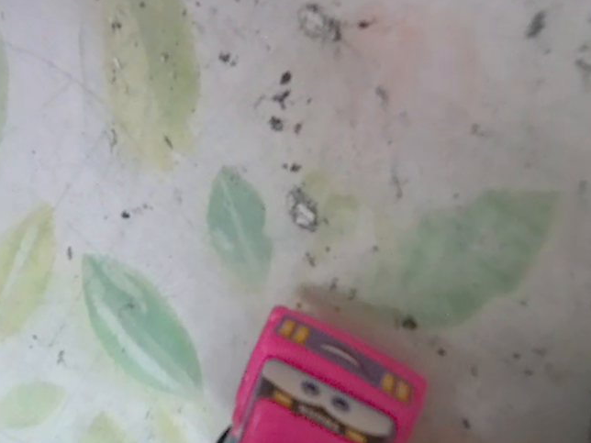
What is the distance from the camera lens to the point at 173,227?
0.419ft

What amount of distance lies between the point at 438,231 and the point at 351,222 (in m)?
0.015

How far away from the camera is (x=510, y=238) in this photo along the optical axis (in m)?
0.108

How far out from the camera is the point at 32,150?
0.137 meters

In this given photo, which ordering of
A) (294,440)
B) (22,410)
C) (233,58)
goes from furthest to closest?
(22,410)
(233,58)
(294,440)

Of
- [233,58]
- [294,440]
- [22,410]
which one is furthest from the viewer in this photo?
[22,410]

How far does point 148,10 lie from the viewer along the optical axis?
125mm

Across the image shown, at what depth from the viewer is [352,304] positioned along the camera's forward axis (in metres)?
0.117

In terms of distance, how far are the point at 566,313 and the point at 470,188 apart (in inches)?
0.96

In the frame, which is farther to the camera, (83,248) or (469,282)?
(83,248)

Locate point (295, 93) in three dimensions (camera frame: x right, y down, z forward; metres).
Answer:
(-0.001, -0.022, 0.117)

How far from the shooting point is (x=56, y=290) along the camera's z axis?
139 mm

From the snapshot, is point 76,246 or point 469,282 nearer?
point 469,282

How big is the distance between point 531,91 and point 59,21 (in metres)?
0.097

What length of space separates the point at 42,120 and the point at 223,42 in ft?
0.156

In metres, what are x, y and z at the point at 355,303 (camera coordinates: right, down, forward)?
(0.011, 0.015, 0.117)

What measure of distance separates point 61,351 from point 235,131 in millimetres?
65

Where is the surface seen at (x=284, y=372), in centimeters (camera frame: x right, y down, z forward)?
(-0.2, 2.3, 10.1)

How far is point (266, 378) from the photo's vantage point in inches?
3.90

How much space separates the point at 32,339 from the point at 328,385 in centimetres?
7.9

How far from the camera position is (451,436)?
11.4 cm

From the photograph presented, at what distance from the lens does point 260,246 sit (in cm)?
12.2

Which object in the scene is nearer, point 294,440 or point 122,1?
point 294,440
